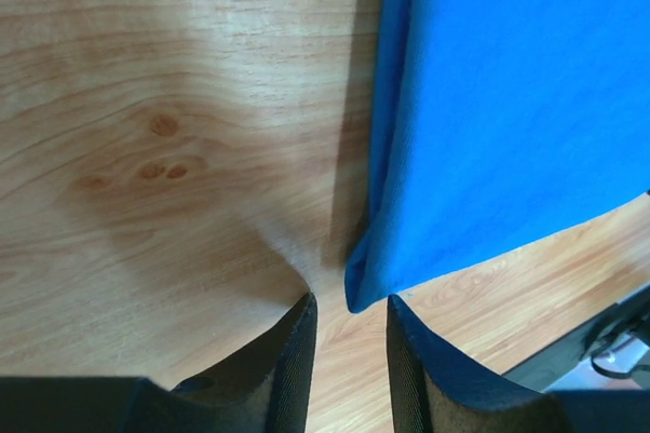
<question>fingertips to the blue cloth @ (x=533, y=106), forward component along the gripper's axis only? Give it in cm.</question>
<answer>4.0</answer>
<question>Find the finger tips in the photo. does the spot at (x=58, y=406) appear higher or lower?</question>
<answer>Lower.</answer>
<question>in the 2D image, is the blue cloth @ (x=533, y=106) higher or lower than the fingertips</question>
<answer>Higher.</answer>
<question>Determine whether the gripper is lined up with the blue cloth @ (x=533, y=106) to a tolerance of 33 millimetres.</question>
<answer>No.</answer>
